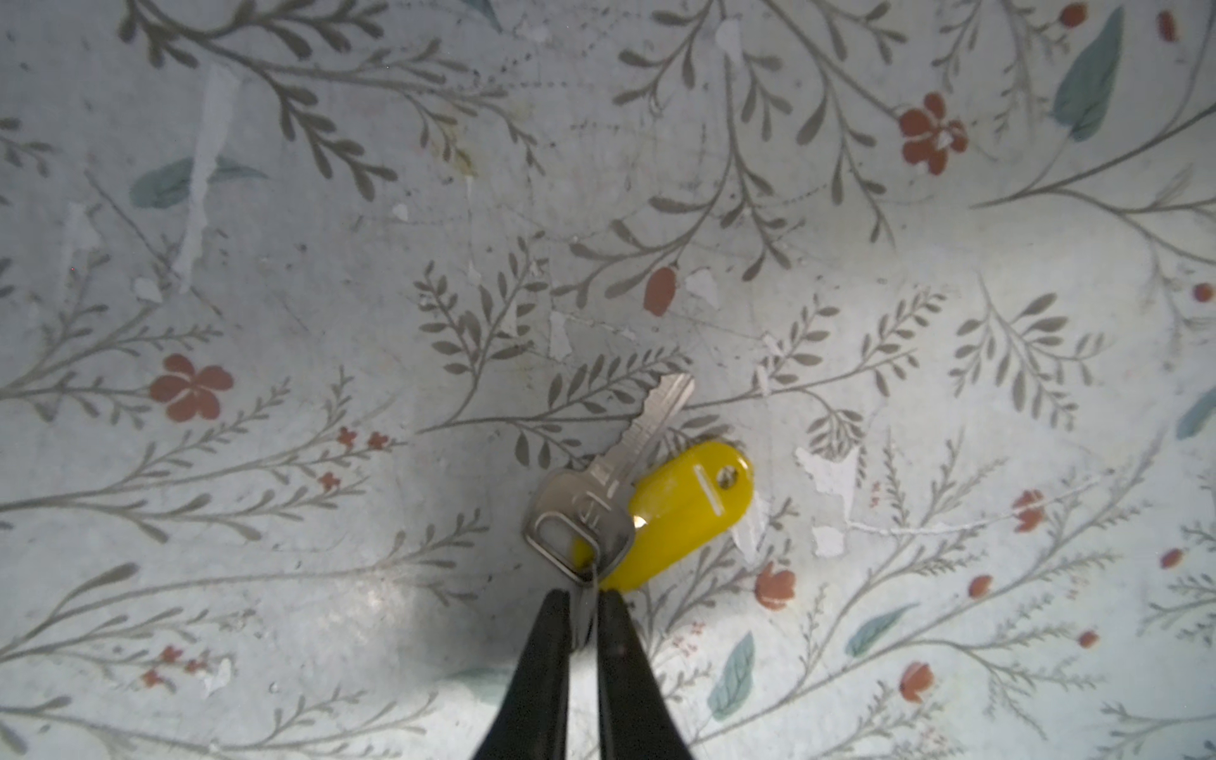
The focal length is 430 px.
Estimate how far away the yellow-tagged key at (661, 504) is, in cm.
10.4
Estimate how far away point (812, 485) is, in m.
0.113
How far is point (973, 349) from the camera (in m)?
0.116
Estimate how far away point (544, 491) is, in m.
0.102
